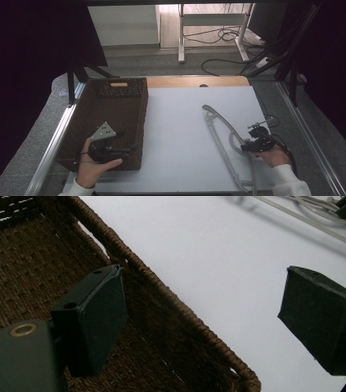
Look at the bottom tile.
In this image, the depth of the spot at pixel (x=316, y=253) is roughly 0.351 m.
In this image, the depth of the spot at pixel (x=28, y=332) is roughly 0.074 m.
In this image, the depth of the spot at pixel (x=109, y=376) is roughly 0.229 m.
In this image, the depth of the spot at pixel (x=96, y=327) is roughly 0.084 m.
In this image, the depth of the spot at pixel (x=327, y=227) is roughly 0.389 m.
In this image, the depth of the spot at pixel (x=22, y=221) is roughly 0.345 m.
